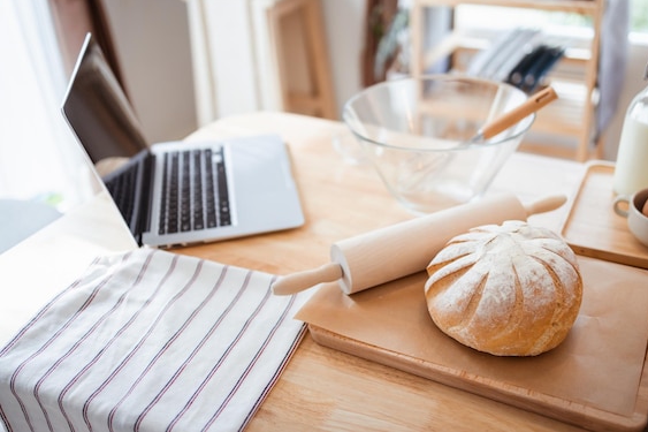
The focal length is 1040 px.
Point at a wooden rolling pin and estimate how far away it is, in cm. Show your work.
Position in the image: (406, 244)
Edge pixels: (273, 290), (563, 196)
Apparent span = sqrt((563 - 273)**2 + (290 - 196)**2) = 305 px
Real span ~ 36.4 cm
Distance = focal length * real span / apparent span = 1040 * 36.4 / 305 = 124.1 cm
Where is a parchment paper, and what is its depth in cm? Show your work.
Position in the image: (555, 371)
Edge pixels: (296, 316), (645, 347)
Apparent span = sqrt((645 - 296)**2 + (347 - 316)**2) = 350 px
Real span ~ 39.0 cm
Distance = focal length * real span / apparent span = 1040 * 39.0 / 350 = 115.9 cm
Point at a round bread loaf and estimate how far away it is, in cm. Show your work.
Position in the image: (505, 289)
Edge pixels: (425, 287), (581, 290)
Apparent span = sqrt((581 - 425)**2 + (290 - 287)**2) = 156 px
Real span ~ 16.9 cm
Distance = focal length * real span / apparent span = 1040 * 16.9 / 156 = 112.7 cm
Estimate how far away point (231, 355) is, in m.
1.168
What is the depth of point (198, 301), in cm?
125.2
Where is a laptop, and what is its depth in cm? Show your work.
Position in the image: (177, 169)
Edge pixels: (62, 105), (292, 227)
Apparent span = sqrt((292 - 62)**2 + (227 - 105)**2) = 260 px
Real span ~ 36.9 cm
Distance = focal length * real span / apparent span = 1040 * 36.9 / 260 = 147.6 cm
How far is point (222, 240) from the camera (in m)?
1.394
